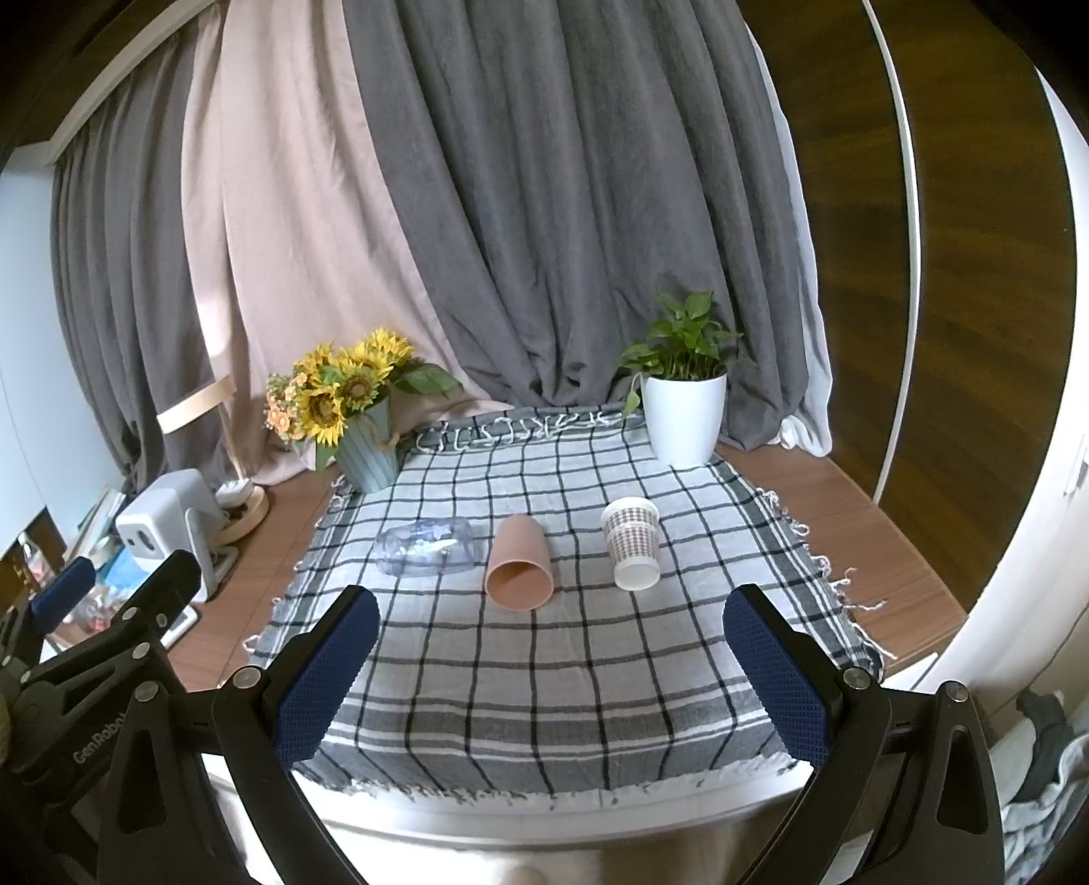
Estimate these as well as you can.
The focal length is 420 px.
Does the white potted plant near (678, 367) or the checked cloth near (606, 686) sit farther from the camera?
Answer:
It would be the white potted plant.
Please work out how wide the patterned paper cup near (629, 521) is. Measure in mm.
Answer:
Around 60mm, I'd say.
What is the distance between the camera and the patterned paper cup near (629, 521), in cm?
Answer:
Depth: 47.3cm.
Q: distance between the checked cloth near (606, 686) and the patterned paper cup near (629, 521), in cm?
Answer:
About 19.0cm.
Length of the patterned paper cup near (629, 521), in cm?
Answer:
11.0cm, roughly.
